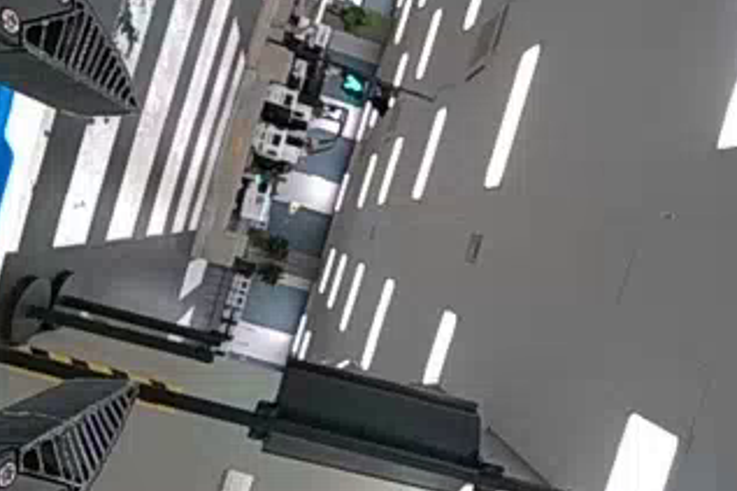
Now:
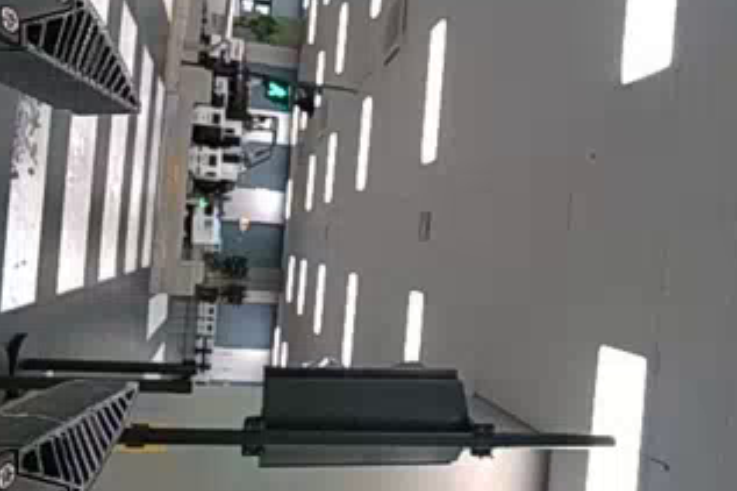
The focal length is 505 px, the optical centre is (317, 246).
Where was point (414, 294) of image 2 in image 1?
[448, 314]
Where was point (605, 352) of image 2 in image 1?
[635, 421]
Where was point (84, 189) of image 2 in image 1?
[151, 145]
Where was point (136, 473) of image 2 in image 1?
[144, 427]
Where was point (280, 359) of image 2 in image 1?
[300, 346]
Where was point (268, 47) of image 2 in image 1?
[353, 38]
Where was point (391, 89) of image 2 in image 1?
[468, 106]
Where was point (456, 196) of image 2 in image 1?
[513, 226]
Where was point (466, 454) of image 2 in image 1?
[467, 490]
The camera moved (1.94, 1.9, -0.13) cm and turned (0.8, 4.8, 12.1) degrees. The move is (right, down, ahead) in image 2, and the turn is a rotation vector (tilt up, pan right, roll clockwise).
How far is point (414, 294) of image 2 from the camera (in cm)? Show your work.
Same point in image 1: (448, 314)
Lens distortion: small
With the camera's turn undone = (448, 314) rotated by (-0.8, -4.8, -12.1) degrees = (416, 296)
Parallax in x = 416 - 414 = 2 px, too small to triangulate
Depth by eye ≈ 452.6 cm
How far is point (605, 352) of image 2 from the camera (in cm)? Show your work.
Same point in image 1: (635, 421)
Lens distortion: small
With the camera's turn undone = (635, 421) rotated by (-0.8, -4.8, -12.1) degrees = (608, 357)
Parallax in y = 357 - 352 = 5 px, too small to triangulate
Depth by eye ≈ 221.3 cm
